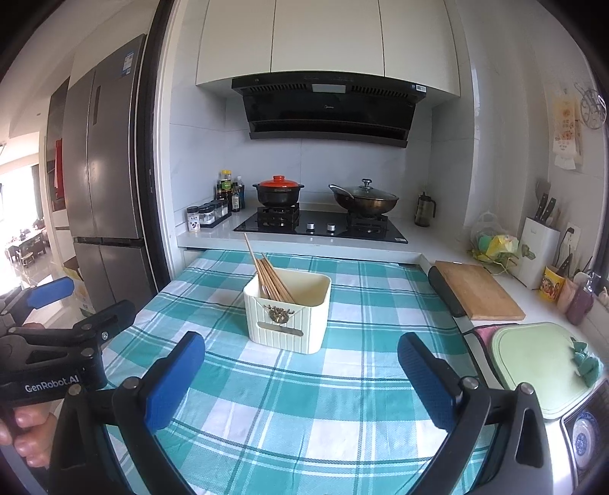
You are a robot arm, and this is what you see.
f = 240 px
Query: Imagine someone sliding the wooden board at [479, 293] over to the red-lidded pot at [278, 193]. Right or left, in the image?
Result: left
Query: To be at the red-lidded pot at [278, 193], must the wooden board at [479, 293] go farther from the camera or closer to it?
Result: farther
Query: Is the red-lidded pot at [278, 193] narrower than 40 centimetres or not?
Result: yes
